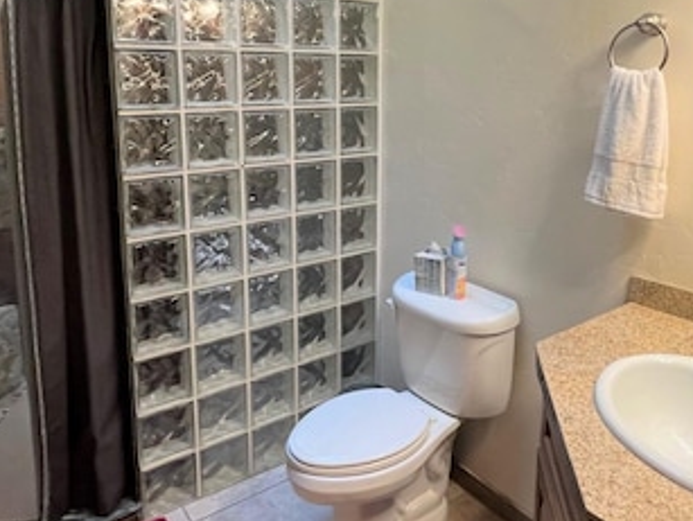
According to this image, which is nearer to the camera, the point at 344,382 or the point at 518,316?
the point at 518,316

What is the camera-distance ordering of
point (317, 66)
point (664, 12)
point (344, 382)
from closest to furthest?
point (664, 12)
point (317, 66)
point (344, 382)

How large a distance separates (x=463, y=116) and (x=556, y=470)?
1122 millimetres

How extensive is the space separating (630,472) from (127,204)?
4.79ft

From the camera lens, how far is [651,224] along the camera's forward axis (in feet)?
4.71

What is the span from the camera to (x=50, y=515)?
2.00 metres

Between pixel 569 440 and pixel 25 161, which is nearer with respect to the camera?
pixel 569 440

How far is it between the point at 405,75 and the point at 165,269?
3.47ft

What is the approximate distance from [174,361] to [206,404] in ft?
0.69

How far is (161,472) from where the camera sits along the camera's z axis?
2.09m

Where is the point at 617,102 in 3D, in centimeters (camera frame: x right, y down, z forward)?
(65, -38, 134)

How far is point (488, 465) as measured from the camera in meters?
2.09

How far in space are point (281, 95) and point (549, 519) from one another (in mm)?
1444

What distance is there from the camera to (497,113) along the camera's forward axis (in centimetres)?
175

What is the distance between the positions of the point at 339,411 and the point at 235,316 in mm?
504

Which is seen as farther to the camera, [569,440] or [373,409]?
[373,409]

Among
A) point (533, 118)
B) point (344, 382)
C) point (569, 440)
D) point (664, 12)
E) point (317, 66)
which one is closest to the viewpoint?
point (569, 440)

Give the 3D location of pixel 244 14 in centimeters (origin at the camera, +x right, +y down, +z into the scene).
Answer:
(-32, -80, 180)

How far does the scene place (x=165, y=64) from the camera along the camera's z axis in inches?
67.4

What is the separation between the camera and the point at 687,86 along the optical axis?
1.30 meters

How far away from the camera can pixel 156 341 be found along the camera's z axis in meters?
1.94

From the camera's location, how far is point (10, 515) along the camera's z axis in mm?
2095

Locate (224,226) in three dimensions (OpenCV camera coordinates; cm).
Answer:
(-40, -13, 194)
